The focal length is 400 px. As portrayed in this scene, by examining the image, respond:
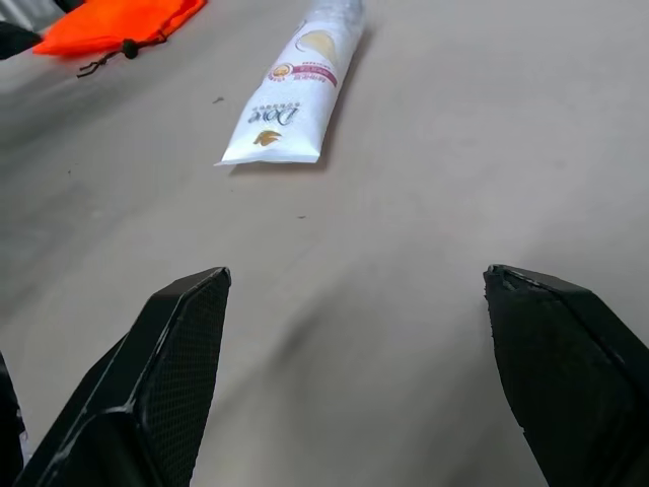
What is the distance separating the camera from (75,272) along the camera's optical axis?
19.6cm

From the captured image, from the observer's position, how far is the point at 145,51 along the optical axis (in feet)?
1.357

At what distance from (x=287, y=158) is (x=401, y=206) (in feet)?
0.214

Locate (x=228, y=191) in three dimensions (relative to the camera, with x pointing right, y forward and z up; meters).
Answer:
(-0.046, 0.201, 0.027)

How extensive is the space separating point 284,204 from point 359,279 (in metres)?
0.059

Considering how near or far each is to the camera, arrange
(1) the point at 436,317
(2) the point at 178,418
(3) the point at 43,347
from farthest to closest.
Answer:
(3) the point at 43,347
(1) the point at 436,317
(2) the point at 178,418

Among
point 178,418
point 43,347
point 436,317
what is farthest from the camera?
point 43,347

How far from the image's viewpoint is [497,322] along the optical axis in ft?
0.294

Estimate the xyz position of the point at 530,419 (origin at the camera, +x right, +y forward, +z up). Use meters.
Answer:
(0.040, 0.075, -0.033)

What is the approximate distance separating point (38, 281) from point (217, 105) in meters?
0.152

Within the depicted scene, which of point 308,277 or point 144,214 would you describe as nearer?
point 308,277

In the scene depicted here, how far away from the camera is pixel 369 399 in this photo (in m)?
0.110

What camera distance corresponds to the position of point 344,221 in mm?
162

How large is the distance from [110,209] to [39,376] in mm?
99

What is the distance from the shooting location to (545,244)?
12.7 centimetres

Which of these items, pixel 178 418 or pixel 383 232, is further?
pixel 383 232

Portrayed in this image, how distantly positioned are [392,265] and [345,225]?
1.15 inches

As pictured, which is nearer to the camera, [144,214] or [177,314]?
[177,314]

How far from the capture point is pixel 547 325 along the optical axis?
0.238 ft

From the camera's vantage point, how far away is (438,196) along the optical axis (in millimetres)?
155

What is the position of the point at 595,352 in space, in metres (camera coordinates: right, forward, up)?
(0.043, 0.062, -0.017)

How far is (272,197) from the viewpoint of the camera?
0.612 feet
